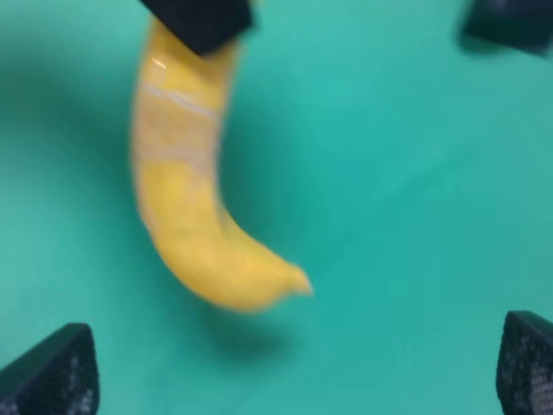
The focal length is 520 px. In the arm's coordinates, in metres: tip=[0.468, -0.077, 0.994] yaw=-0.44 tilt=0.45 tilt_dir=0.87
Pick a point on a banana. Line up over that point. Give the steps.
Banana: pixel (183, 88)
Spot straight below the gripper: (243, 286)
Gap right in the picture ≈ -0.026 m
Gap up in the picture ≈ 0.074 m
Picture right, in the arm's axes = (cos(yaw), sin(yaw)) = (cos(-0.44), sin(-0.44)) = (0.905, -0.426)
Picture up, in the arm's axes = (-sin(yaw), cos(yaw)) = (0.426, 0.905)
Move = gap right × picture right + gap up × picture up = -0.026 × (0.905, -0.426) + 0.074 × (0.426, 0.905) = (0.008, 0.078) m
Target = tip + move = (0.468, -0.077) + (0.008, 0.078) = (0.476, 0.001) m
Distance to move = √(0.008² + 0.078²) = 0.078 m
Already lined up (within 0.02 m)? 0.078 ≥ 0.02, so no
